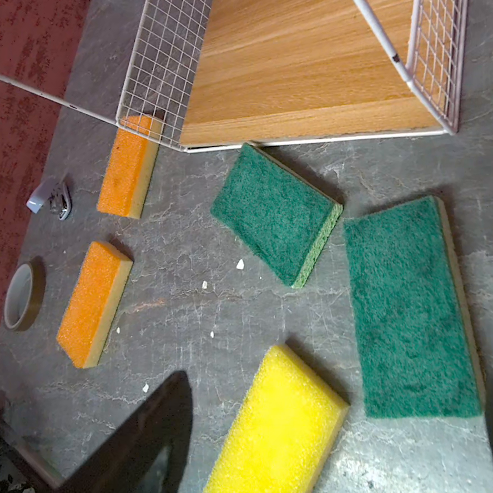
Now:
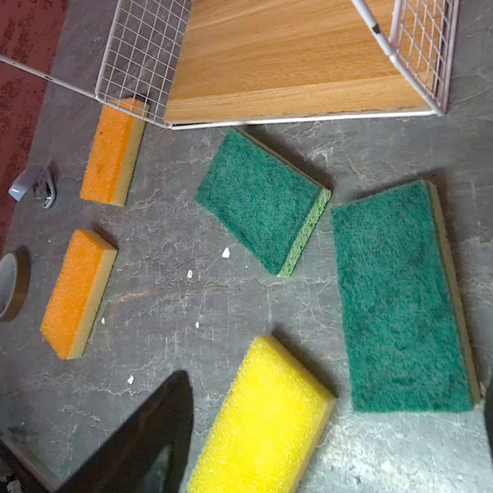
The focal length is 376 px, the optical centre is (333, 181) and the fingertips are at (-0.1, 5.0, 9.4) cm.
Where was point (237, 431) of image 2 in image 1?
[253, 437]
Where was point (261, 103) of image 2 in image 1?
[277, 126]
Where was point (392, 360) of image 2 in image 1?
[404, 367]
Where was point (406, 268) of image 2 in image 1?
[416, 280]
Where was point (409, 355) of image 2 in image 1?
[420, 363]
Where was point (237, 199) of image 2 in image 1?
[252, 212]
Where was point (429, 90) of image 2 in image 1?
[442, 111]
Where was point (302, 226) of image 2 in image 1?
[315, 239]
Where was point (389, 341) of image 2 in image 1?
[400, 349]
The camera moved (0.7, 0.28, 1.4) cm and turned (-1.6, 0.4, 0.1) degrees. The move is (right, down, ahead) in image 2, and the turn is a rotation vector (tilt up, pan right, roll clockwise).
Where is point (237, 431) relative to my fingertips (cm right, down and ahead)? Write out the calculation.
Same point in image 1: (253, 437)
Lens distortion: small
Without the rotation = (253, 437) rotated by (1.6, -0.4, -0.1) degrees = (252, 422)
Shift in x = 252 - 237 = 15 px
Pixels from centre = 252 - 333 = -81 px
Depth = (focal length × move right - pixels from centre × move ahead) / shift = (376 × 0.7 - (-81) × 1.4) / 15 = (263.2 - (-113.4)) / 15 = 376.6 / 15 = 25.1 cm
Right of the camera ≈ -6.4 cm
Down from the camera ≈ 15.7 cm
Offset = (right, down, depth) - fingertips = (-6.4, 15.7, 25.1) - (-0.1, 5.0, 9.4) = (-6.3, 10.7, 15.7) cm
Would closing now pinch that exact spot? no
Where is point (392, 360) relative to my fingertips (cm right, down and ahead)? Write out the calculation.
Same point in image 1: (404, 367)
Lens distortion: small
Without the rotation = (404, 367) rotated by (1.6, -0.4, -0.1) degrees = (401, 354)
Shift in x = 401 - 392 = 9 px, too small to triangulate
Estimated depth ≈ 21.3 cm
Right of the camera ≈ 3.4 cm
Down from the camera ≈ 9.5 cm
Offset = (right, down, depth) - fingertips = (3.4, 9.5, 21.3) - (-0.1, 5.0, 9.4) = (3.5, 4.5, 11.9) cm
Would closing now pinch that exact spot? no
